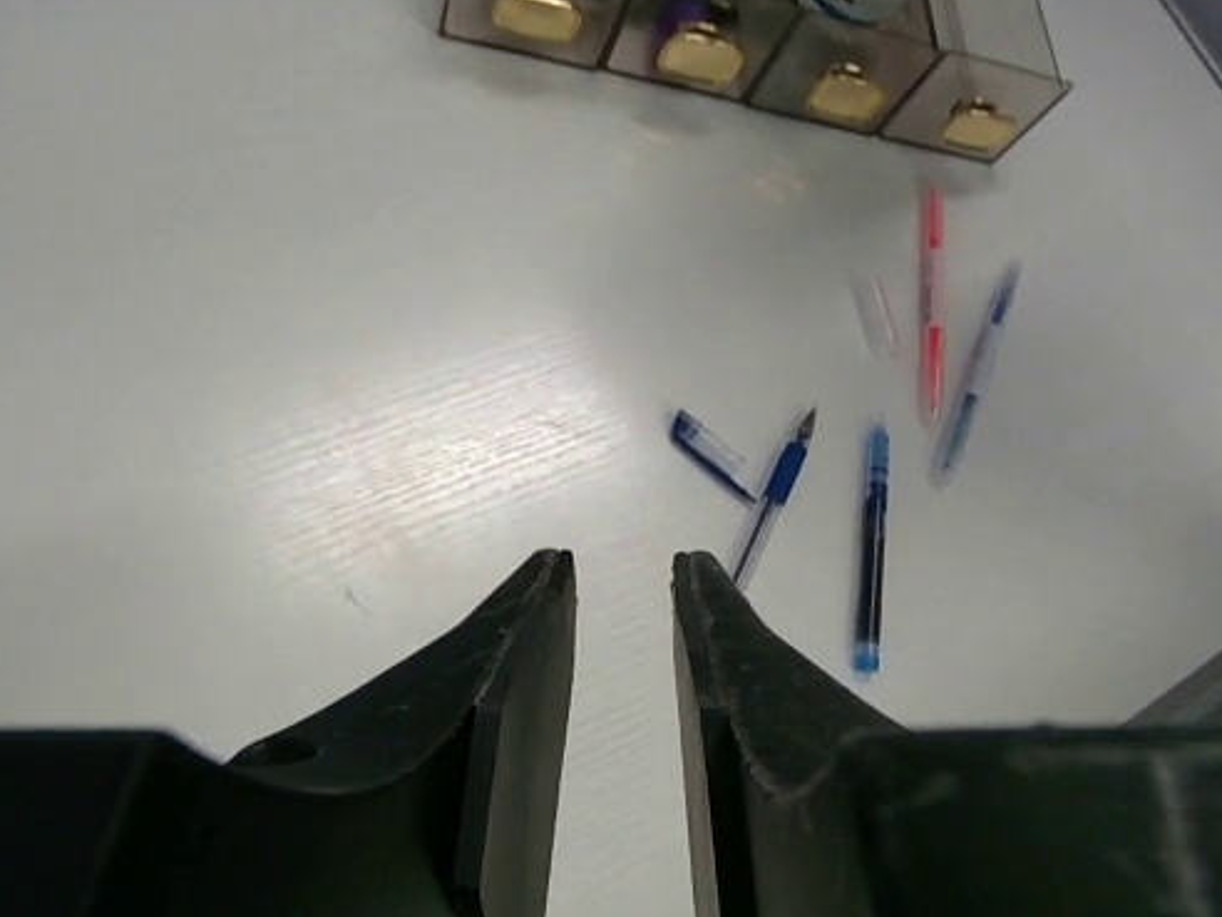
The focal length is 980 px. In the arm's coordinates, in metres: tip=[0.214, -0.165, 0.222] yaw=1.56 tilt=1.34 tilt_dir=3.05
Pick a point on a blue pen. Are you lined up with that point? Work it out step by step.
Blue pen: at (875, 515)
Going straight down, the gripper lands at: (431, 758)
Gap right in the picture ≈ 0.183 m
Gap up in the picture ≈ 0.111 m
Picture right, in the arm's axes = (cos(yaw), sin(yaw)) = (cos(1.56), sin(1.56)) = (0.011, 1.000)
Picture up, in the arm's axes = (-sin(yaw), cos(yaw)) = (-1.000, 0.011)
Move = gap right · picture right + gap up · picture up = 0.183 · (0.011, 1.000) + 0.111 · (-1.000, 0.011) = (-0.109, 0.184) m
New position = tip + move = (0.214, -0.165) + (-0.109, 0.184) = (0.105, 0.019) m
Length of the move = √((-0.109)² + 0.184²) = 0.214 m
Lined up (within 0.02 m)? 0.214 ≥ 0.02, so no
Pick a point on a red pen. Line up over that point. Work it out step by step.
Red pen: at (930, 249)
Going straight down, the gripper lands at: (431, 758)
Gap right in the picture ≈ 0.230 m
Gap up in the picture ≈ 0.265 m
Picture right, in the arm's axes = (cos(yaw), sin(yaw)) = (cos(1.56), sin(1.56)) = (0.011, 1.000)
Picture up, in the arm's axes = (-sin(yaw), cos(yaw)) = (-1.000, 0.011)
Move = gap right · picture right + gap up · picture up = 0.230 · (0.011, 1.000) + 0.265 · (-1.000, 0.011) = (-0.262, 0.233) m
New position = tip + move = (0.214, -0.165) + (-0.262, 0.233) = (-0.048, 0.068) m
Length of the move = √((-0.262)² + 0.233²) = 0.351 m
Lined up before moving (within 0.02 m)? 0.351 ≥ 0.02, so no
